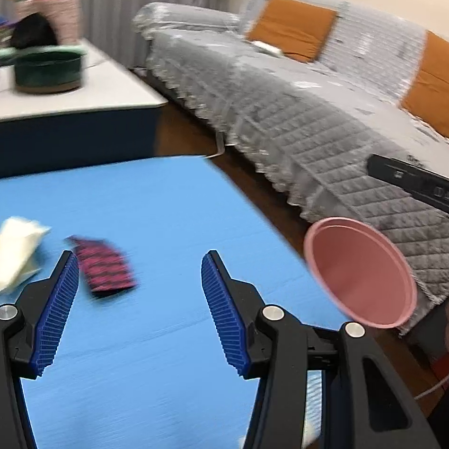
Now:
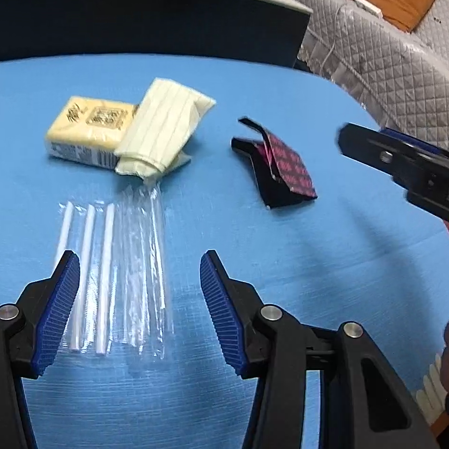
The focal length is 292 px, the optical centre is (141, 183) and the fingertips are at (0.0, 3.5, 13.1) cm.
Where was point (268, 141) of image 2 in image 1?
[81, 255]
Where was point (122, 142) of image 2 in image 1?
out of view
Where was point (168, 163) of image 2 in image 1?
[9, 283]
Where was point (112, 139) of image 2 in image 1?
out of view
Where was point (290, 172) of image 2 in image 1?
[101, 274]
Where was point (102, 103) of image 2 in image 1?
out of view
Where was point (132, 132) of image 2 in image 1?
out of view
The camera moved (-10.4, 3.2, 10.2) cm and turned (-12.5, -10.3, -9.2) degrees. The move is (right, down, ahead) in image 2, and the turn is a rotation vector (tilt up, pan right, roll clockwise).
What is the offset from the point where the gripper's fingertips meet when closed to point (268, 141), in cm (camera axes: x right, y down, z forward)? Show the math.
Same point in image 1: (81, 255)
Lens distortion: too large to triangulate
Estimated depth ≈ 19.4 cm
Right of the camera ≈ 9.1 cm
Down from the camera ≈ -3.0 cm
From the fingertips = (right, down, depth) - fingertips = (9.1, -3.0, 19.4) - (0.0, 3.5, 13.1) = (9.1, -6.5, 6.3) cm
Would closing now pinch that exact spot? no
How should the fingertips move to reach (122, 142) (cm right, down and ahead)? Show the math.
Same point in image 1: out of view, so can't triangulate
Estimated depth ≈ 18.5 cm
Right of the camera = (x - centre x) × depth / focal length = (122 - 141) × 18.5 / 292 = -1.2 cm
Down from the camera = (y - centre y) × depth / focal length = (142 - 183) × 18.5 / 292 = -2.6 cm
From the fingertips = (right, down, depth) - fingertips = (-1.2, -2.6, 18.5) - (0.0, 3.5, 13.1) = (-1.2, -6.1, 5.4) cm
Would closing now pinch that exact spot? no
